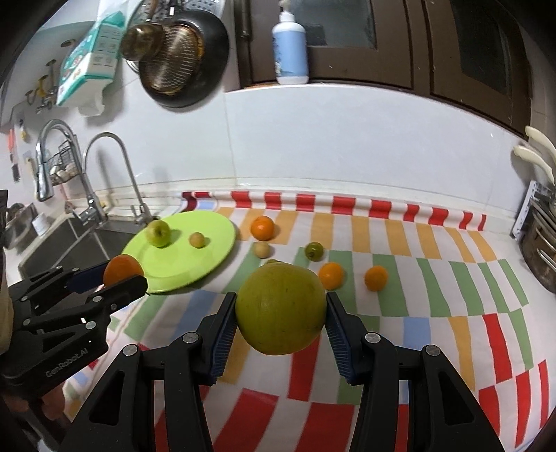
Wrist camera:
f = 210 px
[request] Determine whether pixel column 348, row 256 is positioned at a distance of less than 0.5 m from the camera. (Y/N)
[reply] Y
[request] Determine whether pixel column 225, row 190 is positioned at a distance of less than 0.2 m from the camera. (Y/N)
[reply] N
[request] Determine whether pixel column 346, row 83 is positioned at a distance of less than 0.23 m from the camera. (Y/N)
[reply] N
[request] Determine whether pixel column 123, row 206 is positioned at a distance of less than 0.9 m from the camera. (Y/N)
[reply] Y
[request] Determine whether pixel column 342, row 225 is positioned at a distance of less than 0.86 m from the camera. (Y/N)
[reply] Y
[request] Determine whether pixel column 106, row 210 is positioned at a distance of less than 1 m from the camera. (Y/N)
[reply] Y
